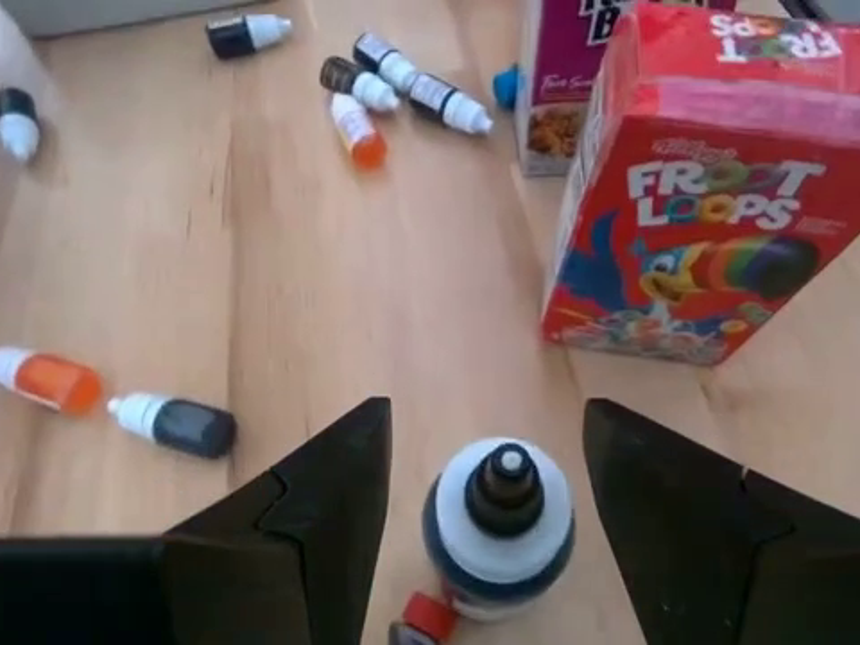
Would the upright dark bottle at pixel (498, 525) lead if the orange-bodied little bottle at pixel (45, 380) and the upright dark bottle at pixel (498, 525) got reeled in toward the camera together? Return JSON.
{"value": "yes"}
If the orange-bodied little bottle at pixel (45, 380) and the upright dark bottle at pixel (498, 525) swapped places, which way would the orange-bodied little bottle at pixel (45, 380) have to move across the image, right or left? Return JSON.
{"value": "right"}
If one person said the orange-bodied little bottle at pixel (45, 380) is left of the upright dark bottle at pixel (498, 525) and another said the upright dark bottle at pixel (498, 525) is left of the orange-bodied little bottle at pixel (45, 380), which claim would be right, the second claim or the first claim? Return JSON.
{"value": "the first claim"}
